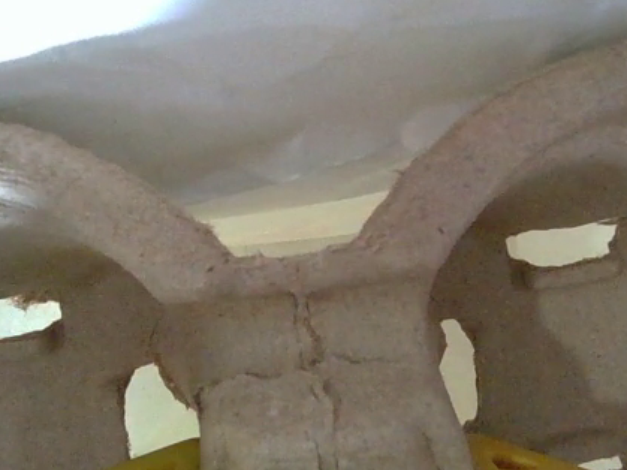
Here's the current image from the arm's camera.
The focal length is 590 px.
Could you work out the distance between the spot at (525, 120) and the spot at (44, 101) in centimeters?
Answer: The Euclidean distance from the spot at (525, 120) to the spot at (44, 101) measures 5.1 centimeters.
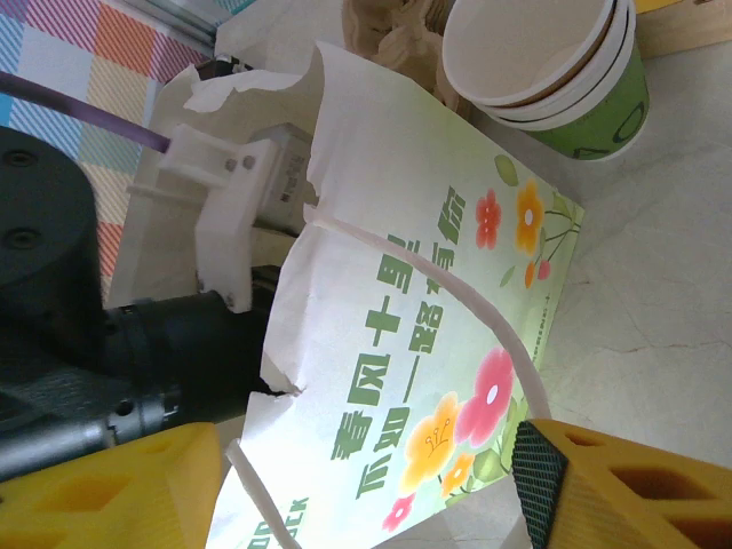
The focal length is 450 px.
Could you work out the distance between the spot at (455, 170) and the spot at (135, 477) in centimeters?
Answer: The Euclidean distance from the spot at (455, 170) to the spot at (135, 477) measures 15.8 centimeters.
